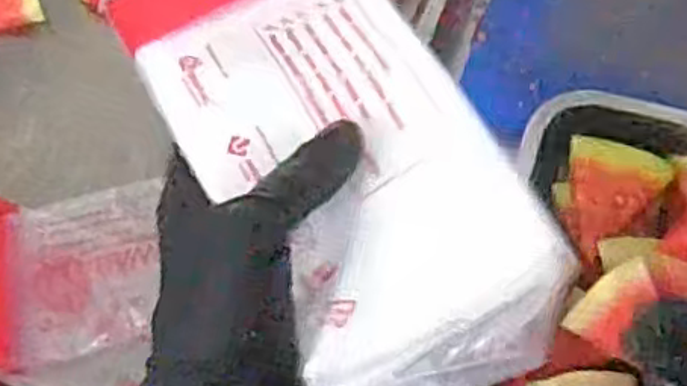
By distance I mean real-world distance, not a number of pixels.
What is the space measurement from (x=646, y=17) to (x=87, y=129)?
1.387 ft

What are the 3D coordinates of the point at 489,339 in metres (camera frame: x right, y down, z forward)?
(0.052, 0.052, 0.318)

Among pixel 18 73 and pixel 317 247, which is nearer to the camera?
pixel 317 247

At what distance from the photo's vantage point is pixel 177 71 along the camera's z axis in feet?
1.206

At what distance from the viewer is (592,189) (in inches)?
21.79

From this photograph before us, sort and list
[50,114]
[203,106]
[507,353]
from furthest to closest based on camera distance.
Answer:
[50,114], [203,106], [507,353]

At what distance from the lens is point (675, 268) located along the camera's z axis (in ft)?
1.661

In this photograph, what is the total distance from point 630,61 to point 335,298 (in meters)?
0.393

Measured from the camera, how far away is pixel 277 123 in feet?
1.146

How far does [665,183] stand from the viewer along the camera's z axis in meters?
0.553

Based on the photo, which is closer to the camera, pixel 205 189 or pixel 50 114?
pixel 205 189

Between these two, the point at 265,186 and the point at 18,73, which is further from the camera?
the point at 18,73

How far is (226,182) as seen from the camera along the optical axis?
0.341 m

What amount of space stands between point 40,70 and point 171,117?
0.380 m

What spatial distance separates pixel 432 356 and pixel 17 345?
340 mm

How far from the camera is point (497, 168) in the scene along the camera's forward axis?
1.088 feet

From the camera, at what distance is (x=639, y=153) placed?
21.95 inches

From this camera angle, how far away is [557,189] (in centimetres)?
57.5

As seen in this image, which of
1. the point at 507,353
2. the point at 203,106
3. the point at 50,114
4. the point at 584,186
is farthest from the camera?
the point at 50,114

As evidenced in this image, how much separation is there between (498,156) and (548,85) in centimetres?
31.5

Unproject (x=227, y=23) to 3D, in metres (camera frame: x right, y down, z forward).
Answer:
(-0.048, -0.070, 0.374)

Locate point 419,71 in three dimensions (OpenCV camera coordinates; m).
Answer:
(0.030, -0.048, 0.353)
